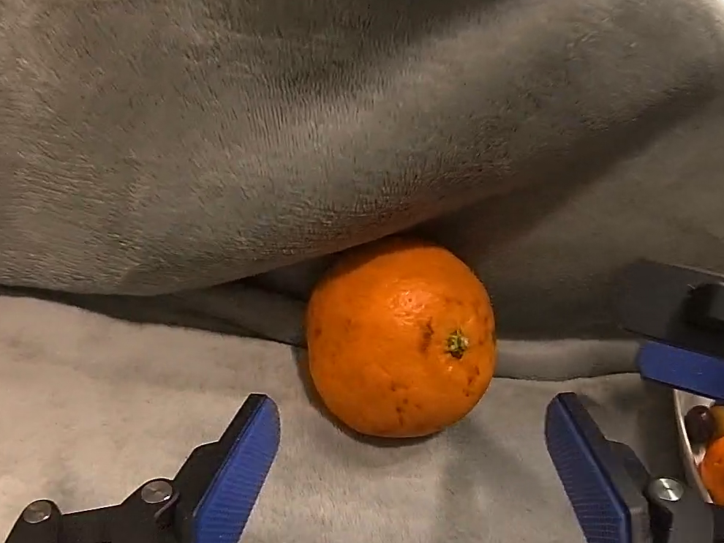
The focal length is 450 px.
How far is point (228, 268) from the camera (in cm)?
14.1
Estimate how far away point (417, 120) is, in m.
0.119
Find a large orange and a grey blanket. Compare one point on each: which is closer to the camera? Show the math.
Large orange: at (401, 331), depth ≈ 14.1 cm
Grey blanket: at (161, 50), depth ≈ 9.8 cm
Depths: 9.8 < 14.1
Answer: grey blanket
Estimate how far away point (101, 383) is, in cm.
12.5
